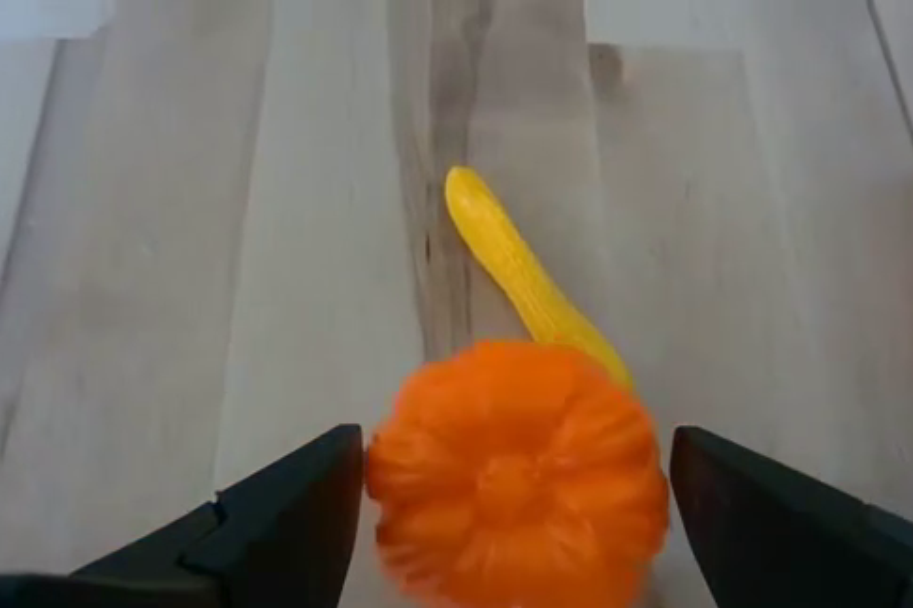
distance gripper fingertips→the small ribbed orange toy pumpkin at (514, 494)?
The small ribbed orange toy pumpkin at (514, 494) is 0.015m away.
